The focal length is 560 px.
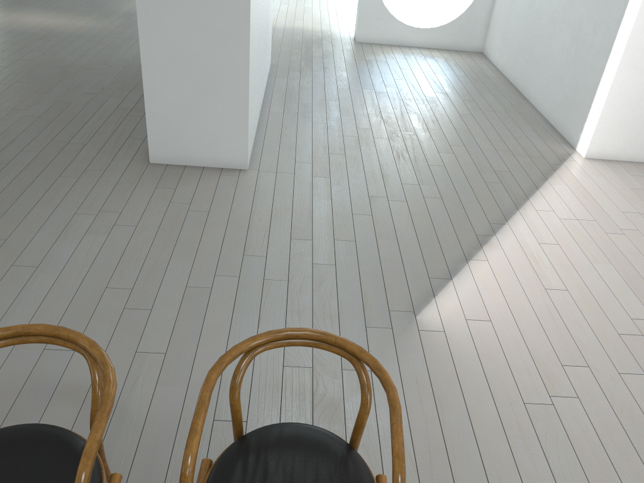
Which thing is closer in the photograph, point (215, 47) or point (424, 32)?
point (215, 47)

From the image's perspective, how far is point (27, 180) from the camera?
3.65m

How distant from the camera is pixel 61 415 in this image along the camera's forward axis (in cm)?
216

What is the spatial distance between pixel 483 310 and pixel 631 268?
3.72 feet

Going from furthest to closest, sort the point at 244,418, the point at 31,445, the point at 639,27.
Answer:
the point at 639,27, the point at 244,418, the point at 31,445

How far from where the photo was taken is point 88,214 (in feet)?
11.1

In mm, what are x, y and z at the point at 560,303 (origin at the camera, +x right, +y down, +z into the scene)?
(1297, 427, 3029)

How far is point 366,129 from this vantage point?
4898 mm

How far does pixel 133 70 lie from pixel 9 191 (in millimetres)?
2583

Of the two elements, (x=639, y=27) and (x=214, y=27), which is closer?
(x=214, y=27)

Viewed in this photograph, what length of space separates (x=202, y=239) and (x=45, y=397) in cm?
126

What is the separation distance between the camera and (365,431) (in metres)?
2.22

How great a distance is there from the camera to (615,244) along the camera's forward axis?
3.61 metres

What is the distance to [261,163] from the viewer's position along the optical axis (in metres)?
4.17

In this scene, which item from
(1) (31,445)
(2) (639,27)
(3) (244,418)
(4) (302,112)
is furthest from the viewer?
(4) (302,112)

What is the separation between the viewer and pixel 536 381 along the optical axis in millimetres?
2526

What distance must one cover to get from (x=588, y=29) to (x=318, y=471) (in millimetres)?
4695

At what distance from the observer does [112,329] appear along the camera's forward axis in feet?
8.46

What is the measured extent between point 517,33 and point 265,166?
3950 mm

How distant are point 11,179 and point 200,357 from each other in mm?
2096

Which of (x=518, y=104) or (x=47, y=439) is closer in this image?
(x=47, y=439)

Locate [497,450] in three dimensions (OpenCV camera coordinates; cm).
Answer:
(69, 89, 219)

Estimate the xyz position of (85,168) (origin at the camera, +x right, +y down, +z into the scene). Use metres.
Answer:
(-1.64, -0.39, 3.86)
